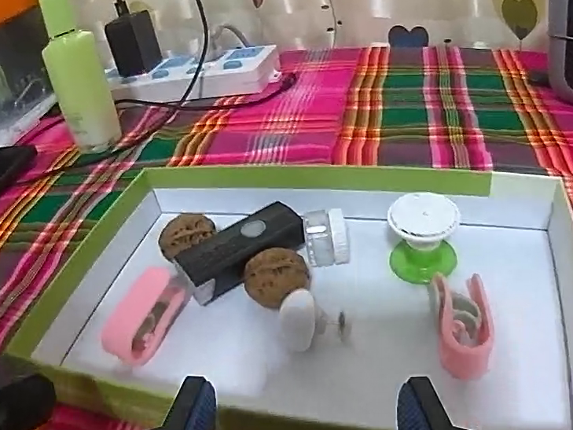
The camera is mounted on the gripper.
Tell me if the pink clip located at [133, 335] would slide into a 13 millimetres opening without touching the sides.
No
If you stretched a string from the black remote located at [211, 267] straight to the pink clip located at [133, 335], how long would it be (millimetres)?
49
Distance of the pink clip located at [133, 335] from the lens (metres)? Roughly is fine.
0.20
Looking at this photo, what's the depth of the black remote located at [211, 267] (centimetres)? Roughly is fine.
23
